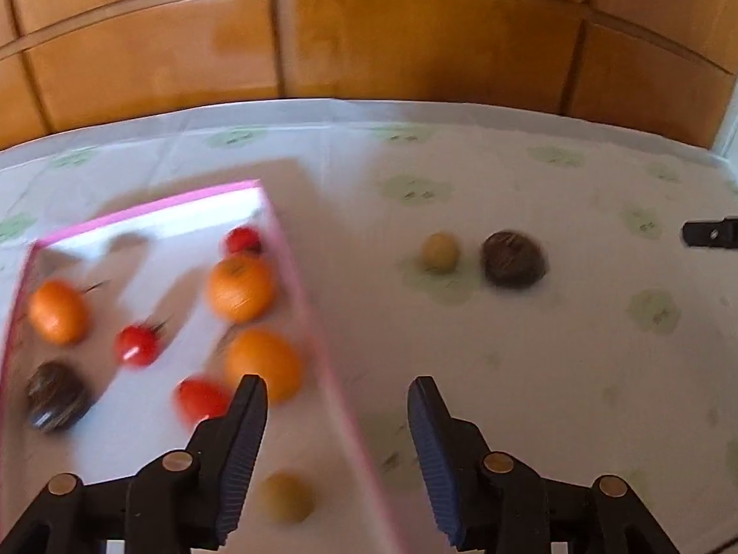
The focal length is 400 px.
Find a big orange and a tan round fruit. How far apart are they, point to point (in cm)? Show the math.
Big orange: at (239, 288), depth ≈ 21.0 cm
Tan round fruit: at (286, 499), depth ≈ 14.7 cm
Gap in the image plane ≈ 9.2 cm
Depth gap = 21.0 − 14.7 = 6.3 cm
Total distance = √(gap in the image plane² + depth gap²) = √(9.2² + 6.3²) = 11.2 cm
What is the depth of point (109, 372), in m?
0.202
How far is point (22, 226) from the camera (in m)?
0.303
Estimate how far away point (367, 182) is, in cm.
33.1
